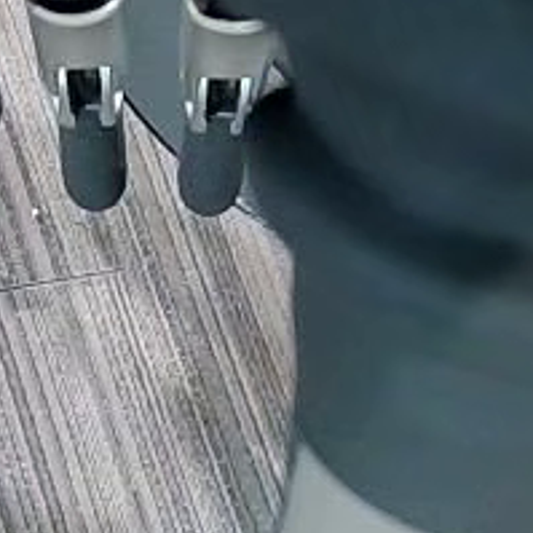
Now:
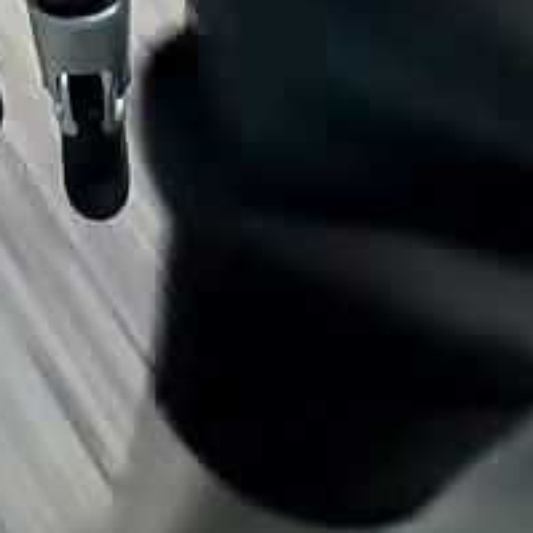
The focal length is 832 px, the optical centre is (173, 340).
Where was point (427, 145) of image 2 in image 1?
on the gripper
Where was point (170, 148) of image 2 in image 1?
on the gripper
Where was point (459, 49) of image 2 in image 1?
on the gripper
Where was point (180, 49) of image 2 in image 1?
on the gripper
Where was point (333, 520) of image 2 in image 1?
on the gripper
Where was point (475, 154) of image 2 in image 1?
on the gripper
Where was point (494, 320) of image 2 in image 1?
on the gripper
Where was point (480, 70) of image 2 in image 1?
on the gripper
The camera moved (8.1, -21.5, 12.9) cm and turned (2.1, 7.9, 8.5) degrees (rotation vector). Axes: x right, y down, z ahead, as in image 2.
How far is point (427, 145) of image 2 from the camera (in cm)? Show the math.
Same point in image 1: it moves with the camera, so can't triangulate
Depth by eye ≈ 6.4 cm
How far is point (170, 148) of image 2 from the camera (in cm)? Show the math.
Same point in image 1: it moves with the camera, so can't triangulate
Depth by eye ≈ 7.3 cm
